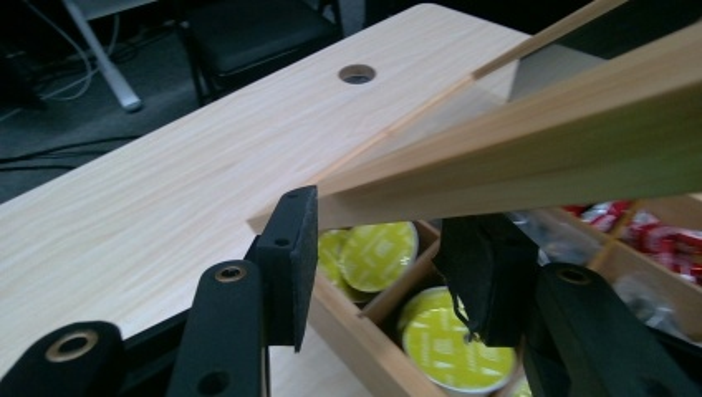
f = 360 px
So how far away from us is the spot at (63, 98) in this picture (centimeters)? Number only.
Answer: 158.7
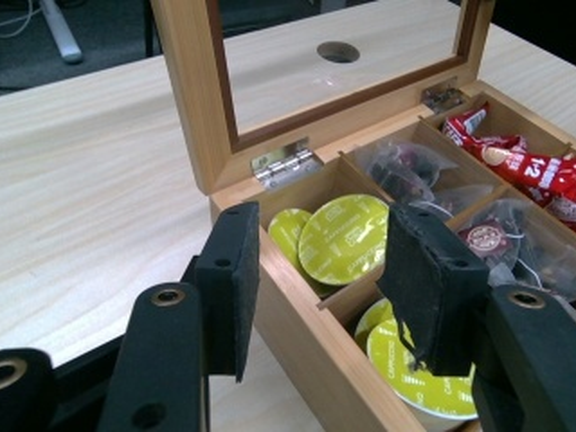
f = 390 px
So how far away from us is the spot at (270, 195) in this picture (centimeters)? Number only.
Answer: 20.9
